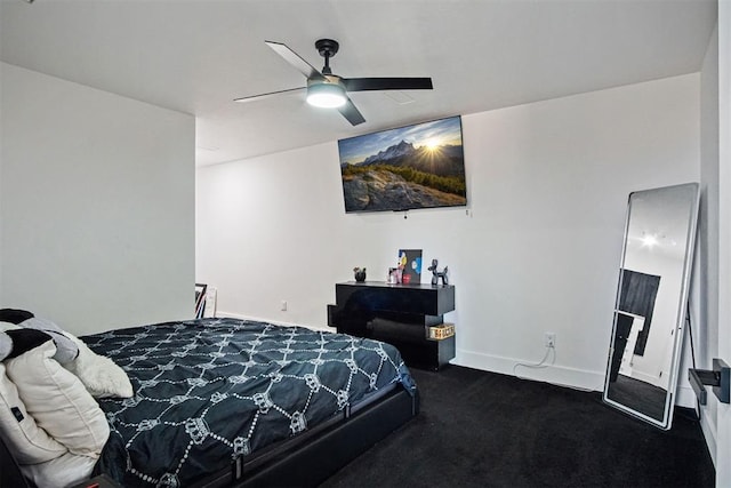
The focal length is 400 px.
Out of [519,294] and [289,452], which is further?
[519,294]

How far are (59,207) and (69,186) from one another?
0.60ft

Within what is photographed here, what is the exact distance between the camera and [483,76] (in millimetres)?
3113

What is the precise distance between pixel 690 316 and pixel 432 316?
1.99m

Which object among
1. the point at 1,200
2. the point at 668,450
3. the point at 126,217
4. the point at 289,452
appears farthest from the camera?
the point at 126,217

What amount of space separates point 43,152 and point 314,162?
9.33ft

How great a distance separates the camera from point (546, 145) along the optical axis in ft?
12.0

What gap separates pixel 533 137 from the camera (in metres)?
3.72

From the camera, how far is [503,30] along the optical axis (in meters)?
2.44

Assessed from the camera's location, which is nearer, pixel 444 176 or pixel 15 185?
pixel 15 185

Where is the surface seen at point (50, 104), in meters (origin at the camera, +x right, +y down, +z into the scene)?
(-2.48, -1.10, 3.16)

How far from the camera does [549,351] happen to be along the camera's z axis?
363 cm

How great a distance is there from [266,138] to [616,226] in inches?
150

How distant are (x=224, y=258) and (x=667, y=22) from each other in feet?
18.9

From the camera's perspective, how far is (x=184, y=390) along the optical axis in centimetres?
188

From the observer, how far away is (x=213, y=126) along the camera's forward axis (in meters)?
4.40

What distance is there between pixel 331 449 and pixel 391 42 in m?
2.44

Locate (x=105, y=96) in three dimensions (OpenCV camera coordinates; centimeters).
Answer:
(-225, -128, 348)

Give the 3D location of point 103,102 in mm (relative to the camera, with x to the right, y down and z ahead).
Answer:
(-2265, -1224, 3471)

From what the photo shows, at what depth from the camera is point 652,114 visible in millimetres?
3189

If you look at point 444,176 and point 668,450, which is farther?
point 444,176

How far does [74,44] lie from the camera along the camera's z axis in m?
2.64

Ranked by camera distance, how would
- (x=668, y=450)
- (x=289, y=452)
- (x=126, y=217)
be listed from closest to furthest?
(x=289, y=452)
(x=668, y=450)
(x=126, y=217)
